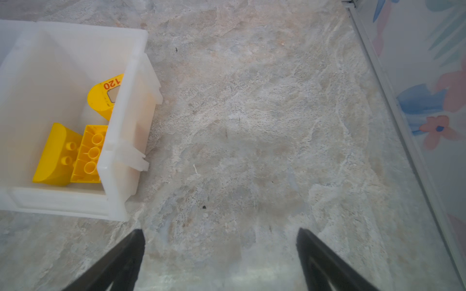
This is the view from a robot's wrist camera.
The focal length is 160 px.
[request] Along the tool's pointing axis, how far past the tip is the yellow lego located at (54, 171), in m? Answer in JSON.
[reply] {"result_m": 0.083}
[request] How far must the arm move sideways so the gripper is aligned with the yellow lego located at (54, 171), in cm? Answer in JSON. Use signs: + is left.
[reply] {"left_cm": 17.4}
